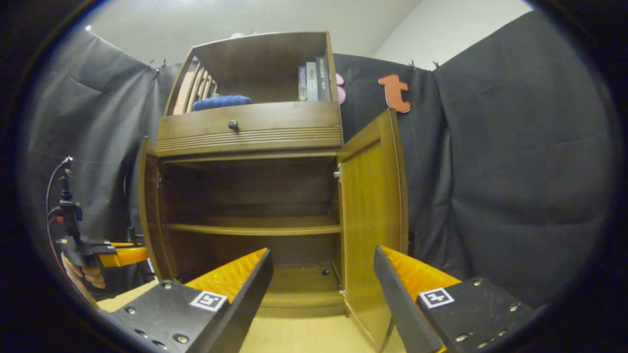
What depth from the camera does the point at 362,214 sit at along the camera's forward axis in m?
0.360

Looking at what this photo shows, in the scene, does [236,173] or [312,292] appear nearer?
[312,292]

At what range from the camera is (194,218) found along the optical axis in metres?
0.665

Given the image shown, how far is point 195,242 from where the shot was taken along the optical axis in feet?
2.127

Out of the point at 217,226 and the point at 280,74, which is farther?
the point at 280,74

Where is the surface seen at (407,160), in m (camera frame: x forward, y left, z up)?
(0.968, -0.503, 0.096)

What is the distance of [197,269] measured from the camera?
23.72 inches

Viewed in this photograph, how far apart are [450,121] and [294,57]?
3.305ft

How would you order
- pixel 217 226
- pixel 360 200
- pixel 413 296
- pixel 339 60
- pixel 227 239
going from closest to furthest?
pixel 413 296, pixel 360 200, pixel 217 226, pixel 227 239, pixel 339 60

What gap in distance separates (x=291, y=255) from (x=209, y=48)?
1.186 metres

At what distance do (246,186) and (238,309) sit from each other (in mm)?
835

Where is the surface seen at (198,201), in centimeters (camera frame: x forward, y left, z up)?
(73.7, 49.9, -12.7)

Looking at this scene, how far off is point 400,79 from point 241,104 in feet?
3.455

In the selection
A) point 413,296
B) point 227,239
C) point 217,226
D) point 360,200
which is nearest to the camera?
point 413,296

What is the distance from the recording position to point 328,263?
90.0 cm

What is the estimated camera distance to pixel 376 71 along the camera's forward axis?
3.427ft

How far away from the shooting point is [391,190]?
0.240 metres

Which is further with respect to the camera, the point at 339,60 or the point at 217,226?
the point at 339,60

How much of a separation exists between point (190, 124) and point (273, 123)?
261mm

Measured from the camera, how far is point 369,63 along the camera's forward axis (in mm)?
1050

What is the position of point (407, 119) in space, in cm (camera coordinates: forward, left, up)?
(101.5, -54.8, 37.9)

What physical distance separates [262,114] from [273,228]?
375mm

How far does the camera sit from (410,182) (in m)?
0.950
